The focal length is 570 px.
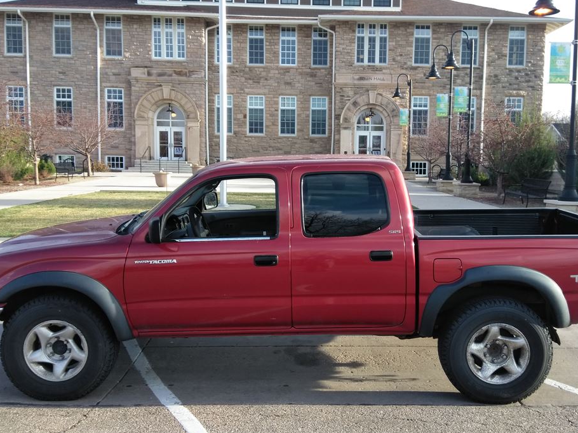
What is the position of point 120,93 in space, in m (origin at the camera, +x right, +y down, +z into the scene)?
(-10.99, -8.04, 37.65)

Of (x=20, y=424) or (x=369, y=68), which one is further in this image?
(x=369, y=68)

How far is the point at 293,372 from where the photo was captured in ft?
16.8

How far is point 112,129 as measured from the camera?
123 ft

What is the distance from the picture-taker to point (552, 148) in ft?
71.0

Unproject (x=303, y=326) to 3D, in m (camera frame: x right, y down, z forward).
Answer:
(0.11, 0.85, 4.44)

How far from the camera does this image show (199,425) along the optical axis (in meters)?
4.09

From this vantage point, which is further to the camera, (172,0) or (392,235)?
(172,0)

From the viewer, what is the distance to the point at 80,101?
37422mm

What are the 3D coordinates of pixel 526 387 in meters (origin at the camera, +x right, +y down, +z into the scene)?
(1.81, 1.30, 4.26)

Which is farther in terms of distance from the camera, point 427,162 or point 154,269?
point 427,162

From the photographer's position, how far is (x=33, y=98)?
123ft

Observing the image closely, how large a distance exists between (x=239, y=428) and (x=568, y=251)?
9.07 feet

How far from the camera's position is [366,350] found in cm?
566

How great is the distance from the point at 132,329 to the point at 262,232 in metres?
1.33

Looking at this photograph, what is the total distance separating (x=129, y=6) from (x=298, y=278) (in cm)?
3713

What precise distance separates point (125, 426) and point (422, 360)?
274cm

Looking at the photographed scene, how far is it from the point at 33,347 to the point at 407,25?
35.9 m

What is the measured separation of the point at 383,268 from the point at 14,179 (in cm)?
2466

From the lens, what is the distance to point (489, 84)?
3689 cm

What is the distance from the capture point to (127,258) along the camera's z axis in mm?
4366
